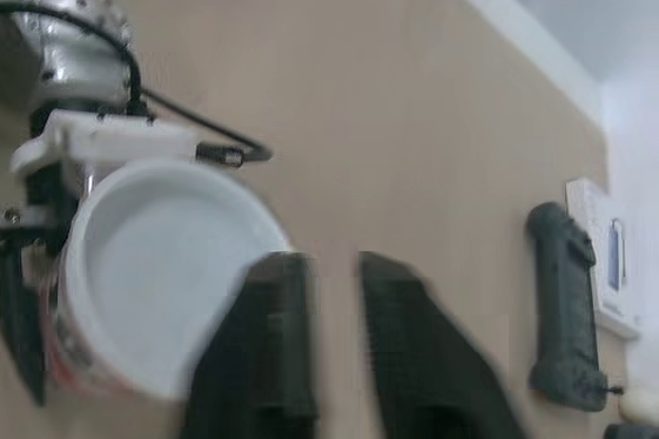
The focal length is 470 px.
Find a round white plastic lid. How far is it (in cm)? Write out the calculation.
Position in the image: (167, 237)
Edge pixels: (95, 353), (223, 173)
Size in the image = sqrt((223 - 95)**2 + (353 - 173)**2) = 221 px
True size ~ 6.2 cm
Depth = focal length * true size / size in the image = 470 * 6.2 / 221 = 13.2 cm
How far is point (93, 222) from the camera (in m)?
0.12
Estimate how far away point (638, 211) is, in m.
0.60
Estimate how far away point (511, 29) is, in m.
0.64
